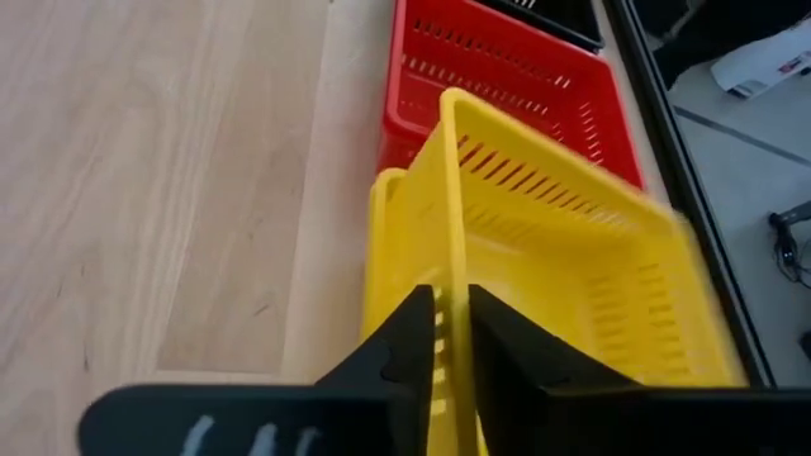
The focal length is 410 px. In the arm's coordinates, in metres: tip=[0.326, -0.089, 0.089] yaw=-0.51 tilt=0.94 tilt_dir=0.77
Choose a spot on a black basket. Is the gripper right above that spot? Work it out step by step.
Black basket: pixel (553, 23)
Going straight down, the gripper lands at: (445, 300)
Offset right in the image ≈ 0.106 m
Offset up in the image ≈ 0.221 m
Image right, in the arm's axes = (cos(yaw), sin(yaw)) = (cos(-0.51), sin(-0.51)) = (0.873, -0.488)
Image up, in the arm's axes = (-sin(yaw), cos(yaw)) = (0.488, 0.873)
Move = offset right × image right + offset up × image up = 0.106 × (0.873, -0.488) + 0.221 × (0.488, 0.873) = (0.200, 0.141) m
Goal = tip + move = (0.326, -0.089) + (0.200, 0.141) = (0.526, 0.052) m
Distance to move = √(0.200² + 0.141²) = 0.245 m
Lined up (within 0.02 m)? 0.245 ≥ 0.02, so no
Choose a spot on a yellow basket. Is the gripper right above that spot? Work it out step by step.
Yellow basket: pixel (502, 215)
Going straight down, the gripper lands at: (445, 300)
Offset right in the image ≈ 0.050 m
Offset up in the image ≈ 0.060 m
Image right, in the arm's axes = (cos(yaw), sin(yaw)) = (cos(-0.51), sin(-0.51)) = (0.873, -0.488)
Image up, in the arm's axes = (-sin(yaw), cos(yaw)) = (0.488, 0.873)
Move = offset right × image right + offset up × image up = 0.050 × (0.873, -0.488) + 0.060 × (0.488, 0.873) = (0.073, 0.028) m
Goal = tip + move = (0.326, -0.089) + (0.073, 0.028) = (0.399, -0.061) m
Distance to move = √(0.073² + 0.028²) = 0.078 m
Lined up (within 0.02 m)? 0.078 ≥ 0.02, so no
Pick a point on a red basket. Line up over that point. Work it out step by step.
Red basket: pixel (465, 48)
Going straight down, the gripper lands at: (445, 300)
Offset right in the image ≈ 0.048 m
Offset up in the image ≈ 0.189 m
Image right, in the arm's axes = (cos(yaw), sin(yaw)) = (cos(-0.51), sin(-0.51)) = (0.873, -0.488)
Image up, in the arm's axes = (-sin(yaw), cos(yaw)) = (0.488, 0.873)
Move = offset right × image right + offset up × image up = 0.048 × (0.873, -0.488) + 0.189 × (0.488, 0.873) = (0.134, 0.142) m
Goal = tip + move = (0.326, -0.089) + (0.134, 0.142) = (0.460, 0.053) m
Distance to move = √(0.134² + 0.142²) = 0.195 m
Lined up already (within 0.02 m)? 0.195 ≥ 0.02, so no
